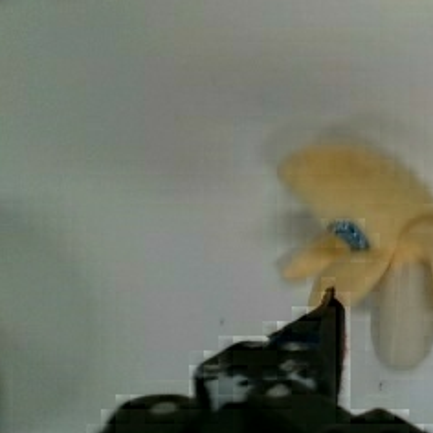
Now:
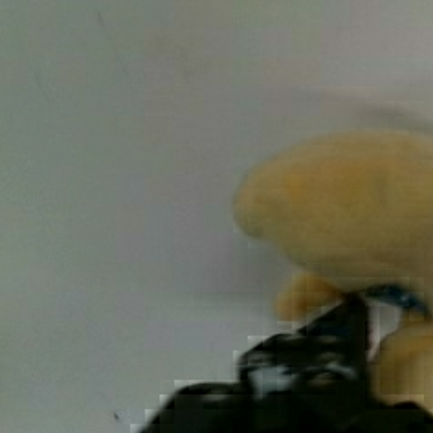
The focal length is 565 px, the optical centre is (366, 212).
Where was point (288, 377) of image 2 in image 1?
on the gripper
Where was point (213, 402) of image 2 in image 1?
on the gripper
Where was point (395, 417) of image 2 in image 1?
on the gripper
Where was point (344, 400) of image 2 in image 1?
on the gripper
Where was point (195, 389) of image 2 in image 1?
on the gripper
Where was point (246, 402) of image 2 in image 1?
on the gripper
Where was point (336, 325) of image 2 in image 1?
on the gripper
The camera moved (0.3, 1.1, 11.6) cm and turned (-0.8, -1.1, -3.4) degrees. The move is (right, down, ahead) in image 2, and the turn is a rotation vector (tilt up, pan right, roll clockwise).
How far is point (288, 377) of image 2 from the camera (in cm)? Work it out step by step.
Match in image 1: it moves with the camera, so can't triangulate
Depth by eye ≈ 10.4 cm
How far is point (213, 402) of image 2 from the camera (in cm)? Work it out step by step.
Match in image 1: it moves with the camera, so can't triangulate
Depth by eye ≈ 9.8 cm
